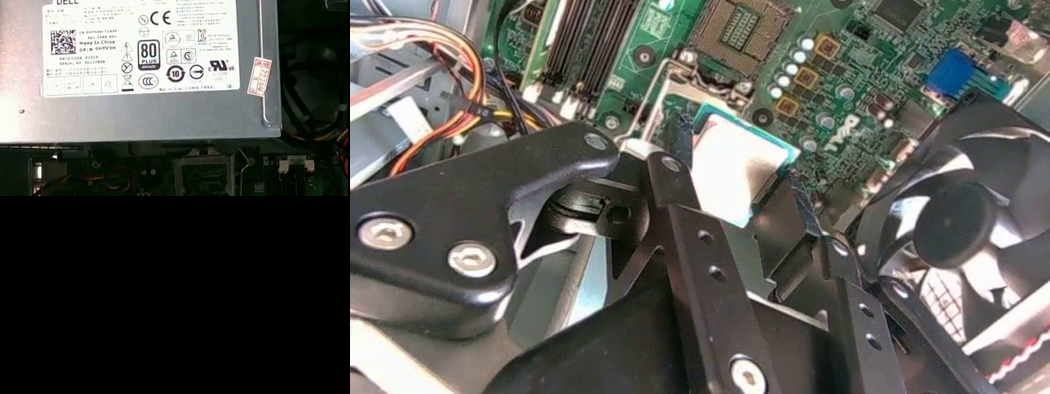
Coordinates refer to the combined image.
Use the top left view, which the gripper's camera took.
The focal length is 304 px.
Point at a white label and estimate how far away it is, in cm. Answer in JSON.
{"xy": [140, 45], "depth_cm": 12.0}
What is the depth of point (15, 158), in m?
0.199
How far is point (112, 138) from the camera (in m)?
0.119
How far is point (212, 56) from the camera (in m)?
0.120
